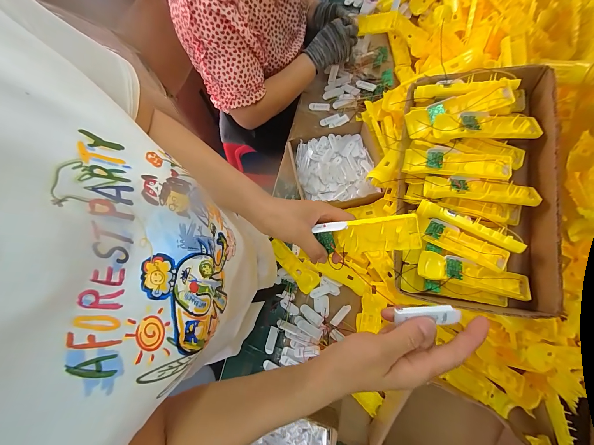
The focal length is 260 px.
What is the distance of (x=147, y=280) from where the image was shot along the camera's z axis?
7.87 inches

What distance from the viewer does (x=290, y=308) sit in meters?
0.600

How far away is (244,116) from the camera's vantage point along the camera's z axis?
0.638 m

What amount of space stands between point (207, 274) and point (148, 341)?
0.071 m

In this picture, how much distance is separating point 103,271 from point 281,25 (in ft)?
2.275

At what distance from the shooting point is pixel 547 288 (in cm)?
40.0

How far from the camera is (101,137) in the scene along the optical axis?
0.180 m

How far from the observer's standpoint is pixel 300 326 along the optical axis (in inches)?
22.79

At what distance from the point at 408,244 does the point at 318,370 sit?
167 mm

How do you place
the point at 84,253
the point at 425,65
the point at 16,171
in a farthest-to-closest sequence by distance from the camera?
the point at 425,65
the point at 84,253
the point at 16,171

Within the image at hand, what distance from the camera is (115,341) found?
178 mm

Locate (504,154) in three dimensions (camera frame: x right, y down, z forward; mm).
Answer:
(342, -112, 425)

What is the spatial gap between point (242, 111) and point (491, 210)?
0.553m

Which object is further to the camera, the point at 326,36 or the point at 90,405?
the point at 326,36

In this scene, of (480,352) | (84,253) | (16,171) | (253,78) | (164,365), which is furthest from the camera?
(253,78)

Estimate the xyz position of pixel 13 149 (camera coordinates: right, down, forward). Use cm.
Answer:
(-15.4, -4.0, 14.1)

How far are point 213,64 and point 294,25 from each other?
0.272 metres

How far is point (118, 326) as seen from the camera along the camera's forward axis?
182 millimetres

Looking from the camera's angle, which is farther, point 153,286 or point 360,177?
point 360,177

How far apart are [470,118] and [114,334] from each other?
553mm

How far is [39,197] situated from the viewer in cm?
14.7

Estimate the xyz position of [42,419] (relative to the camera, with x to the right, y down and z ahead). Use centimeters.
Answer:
(-14.1, 11.0, 14.3)
